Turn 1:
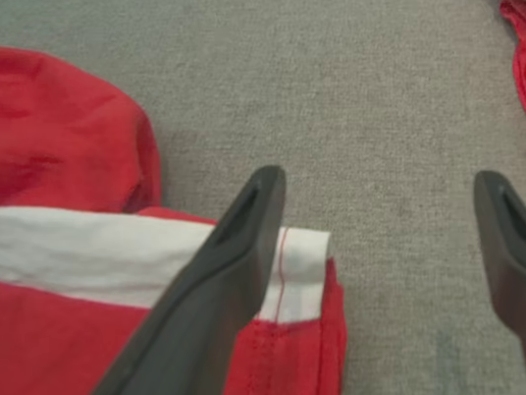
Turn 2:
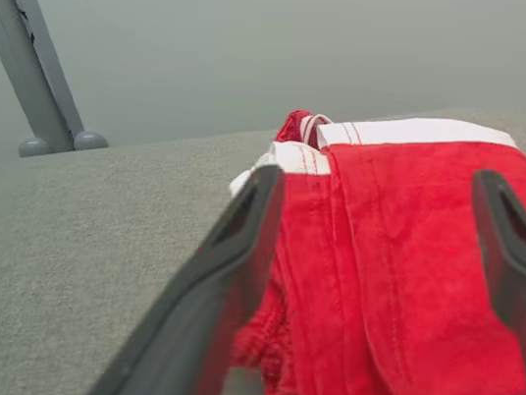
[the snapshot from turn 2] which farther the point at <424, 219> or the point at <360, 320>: the point at <424, 219>
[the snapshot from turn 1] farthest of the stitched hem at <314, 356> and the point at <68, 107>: the point at <68, 107>
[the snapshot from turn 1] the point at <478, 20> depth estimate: 10 inches
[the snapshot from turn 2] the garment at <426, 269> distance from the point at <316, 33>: 20 inches
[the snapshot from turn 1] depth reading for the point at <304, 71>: 10 inches
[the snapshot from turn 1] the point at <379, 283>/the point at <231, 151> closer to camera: the point at <379, 283>
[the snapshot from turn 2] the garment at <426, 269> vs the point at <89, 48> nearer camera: the garment at <426, 269>
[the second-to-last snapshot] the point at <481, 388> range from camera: 6 inches
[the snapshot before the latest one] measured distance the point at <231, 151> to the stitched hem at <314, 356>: 5 inches
